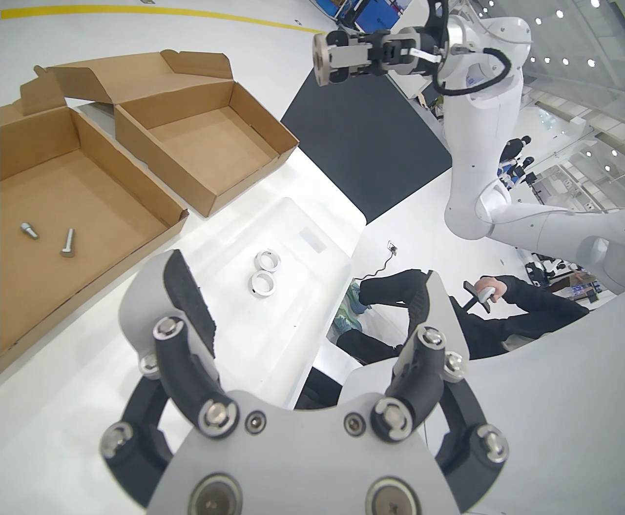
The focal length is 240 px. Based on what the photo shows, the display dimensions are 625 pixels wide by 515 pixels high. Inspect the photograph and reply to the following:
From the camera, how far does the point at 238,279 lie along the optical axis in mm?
412

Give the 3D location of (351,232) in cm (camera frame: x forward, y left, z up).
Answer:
(67.5, -13.5, 8.2)

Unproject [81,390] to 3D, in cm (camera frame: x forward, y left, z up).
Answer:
(24.4, 25.3, -14.7)

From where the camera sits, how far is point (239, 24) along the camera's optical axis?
2.335 metres

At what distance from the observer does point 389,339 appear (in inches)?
64.69

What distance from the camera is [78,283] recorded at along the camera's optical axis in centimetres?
28.2

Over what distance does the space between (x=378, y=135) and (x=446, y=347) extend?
1.156m

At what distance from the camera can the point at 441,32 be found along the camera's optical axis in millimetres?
272

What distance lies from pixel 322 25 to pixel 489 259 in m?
5.497

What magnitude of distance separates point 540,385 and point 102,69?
3.106ft

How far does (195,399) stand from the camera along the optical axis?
6.1 centimetres

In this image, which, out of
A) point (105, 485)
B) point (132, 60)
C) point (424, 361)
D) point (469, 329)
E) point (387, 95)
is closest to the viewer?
point (424, 361)

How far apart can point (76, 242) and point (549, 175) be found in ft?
25.418

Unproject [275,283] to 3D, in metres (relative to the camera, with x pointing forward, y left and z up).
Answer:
(0.441, 0.055, -0.042)

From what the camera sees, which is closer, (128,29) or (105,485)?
(105,485)

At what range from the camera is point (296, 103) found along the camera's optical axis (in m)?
1.112

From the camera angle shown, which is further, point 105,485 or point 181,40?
point 181,40

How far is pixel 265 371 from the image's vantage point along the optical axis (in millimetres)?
373

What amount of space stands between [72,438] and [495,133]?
698mm

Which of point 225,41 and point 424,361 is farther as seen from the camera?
point 225,41

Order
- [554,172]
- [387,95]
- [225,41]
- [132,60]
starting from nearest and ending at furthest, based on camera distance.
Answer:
[132,60]
[387,95]
[225,41]
[554,172]

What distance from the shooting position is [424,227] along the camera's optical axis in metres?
3.056

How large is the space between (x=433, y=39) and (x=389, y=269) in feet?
6.517
